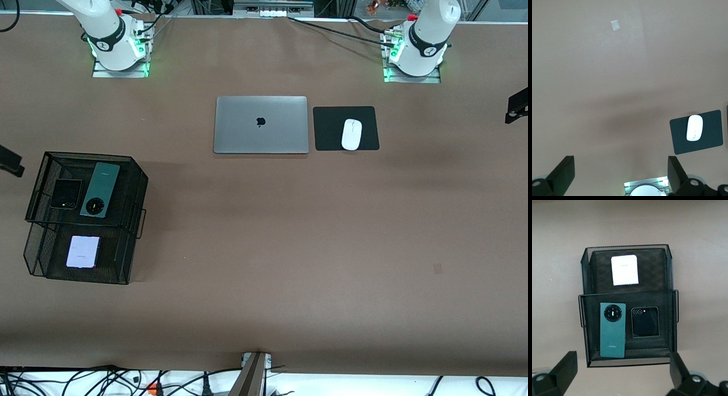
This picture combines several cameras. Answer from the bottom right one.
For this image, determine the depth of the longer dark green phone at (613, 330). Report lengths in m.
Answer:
Approx. 0.432 m.
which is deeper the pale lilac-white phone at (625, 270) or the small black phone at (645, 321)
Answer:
The pale lilac-white phone.
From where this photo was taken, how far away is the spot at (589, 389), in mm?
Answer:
Approx. 602 mm.
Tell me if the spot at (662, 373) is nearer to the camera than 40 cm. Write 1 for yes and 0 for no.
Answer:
0
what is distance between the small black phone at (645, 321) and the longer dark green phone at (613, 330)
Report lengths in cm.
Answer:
Approx. 9.0 cm.
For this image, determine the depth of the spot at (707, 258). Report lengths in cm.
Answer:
Approx. 53.2 cm.
